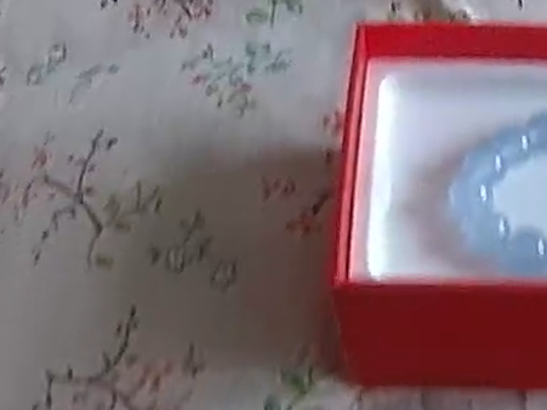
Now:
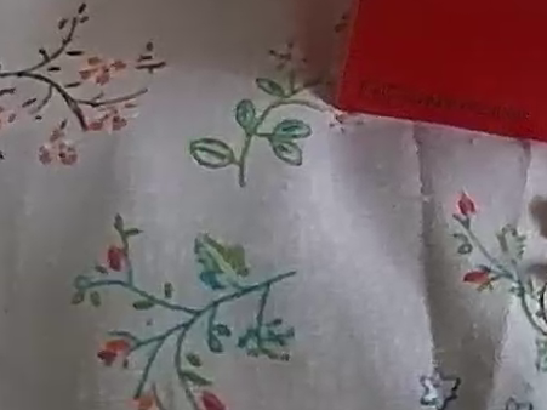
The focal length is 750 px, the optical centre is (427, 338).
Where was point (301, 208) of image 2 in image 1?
out of view
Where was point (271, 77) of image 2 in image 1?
[293, 370]
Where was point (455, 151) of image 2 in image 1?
out of view
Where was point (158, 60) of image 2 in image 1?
[198, 362]
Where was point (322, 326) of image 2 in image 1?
out of view
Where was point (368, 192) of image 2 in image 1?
out of view
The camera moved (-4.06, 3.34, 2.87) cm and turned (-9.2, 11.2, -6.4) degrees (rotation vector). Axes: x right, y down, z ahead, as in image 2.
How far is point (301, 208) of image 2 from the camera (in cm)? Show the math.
Same point in image 1: out of view, so can't triangulate
Depth ≈ 16.3 cm
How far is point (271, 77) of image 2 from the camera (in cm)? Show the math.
Same point in image 1: (293, 370)
Lens distortion: too large to triangulate
Depth ≈ 17.3 cm
